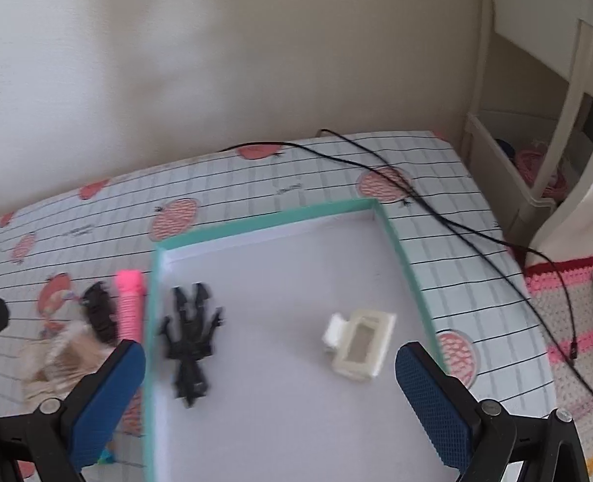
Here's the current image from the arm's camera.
From the viewpoint of this photo, the surface at (400, 123) is 46 centimeters away.
In the real scene, the surface at (130, 104) and the surface at (63, 67) are separated by 14 centimeters, point to point.
The estimated depth of the surface at (130, 104) from the camera is 39 centimeters.
Of the surface at (349, 52) and the surface at (317, 422), the one in front from the camera's view is the surface at (317, 422).
Out of the surface at (307, 90) and the surface at (222, 306), the one further from the camera is the surface at (307, 90).
The surface at (63, 67) lies at roughly 31 centimeters from the camera.
The distance from the surface at (307, 90) to the surface at (222, 306) is 33 centimeters.
